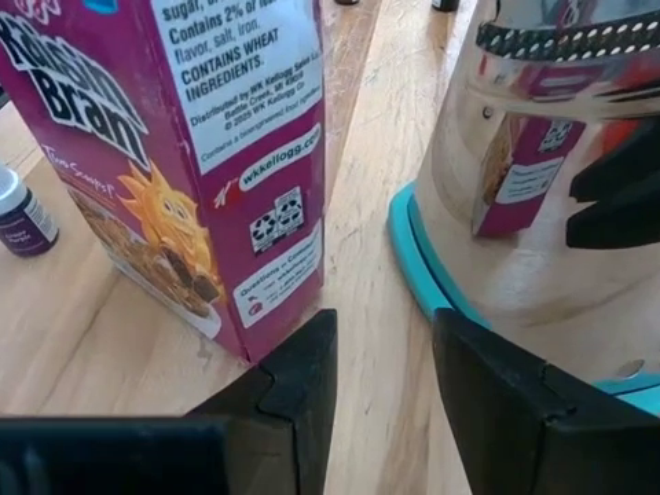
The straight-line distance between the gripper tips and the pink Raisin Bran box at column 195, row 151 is 5.9 centimeters.
